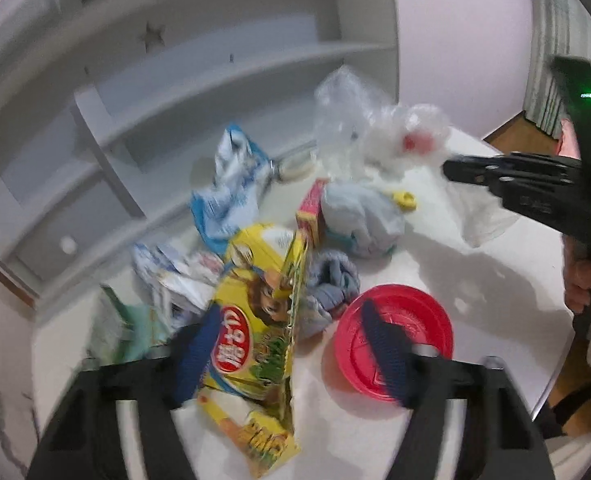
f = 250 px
- the surface at <304, 345> z distance from camera: 17.5 centimetres
- camera-to-yellow snack box at <256, 329> distance: 14.6 centimetres
- depth reading for the surface at <196, 73>: 31.9 centimetres
- the surface at <352, 372> z distance from camera: 14.1 centimetres
- the surface at <280, 57> compared to the surface at <424, 127>, nearer: the surface at <424, 127>
- distance from camera to the surface at <482, 337>: 14.7 centimetres
